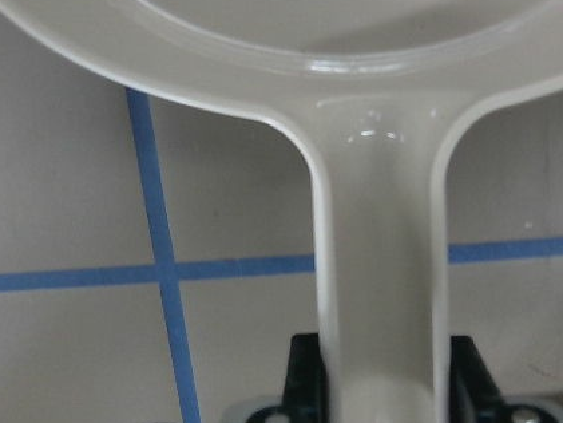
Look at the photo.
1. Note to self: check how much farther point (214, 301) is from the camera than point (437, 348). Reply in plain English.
179 mm, approximately.
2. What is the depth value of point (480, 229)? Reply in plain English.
Point (480, 229) sits about 295 mm away.
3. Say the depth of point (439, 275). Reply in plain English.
140 mm or so.
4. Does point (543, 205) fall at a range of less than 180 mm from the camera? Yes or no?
no
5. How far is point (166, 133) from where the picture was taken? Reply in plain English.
I'd estimate 298 mm.
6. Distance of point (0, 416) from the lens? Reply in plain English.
Close to 351 mm.
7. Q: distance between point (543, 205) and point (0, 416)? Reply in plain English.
About 304 mm apart.
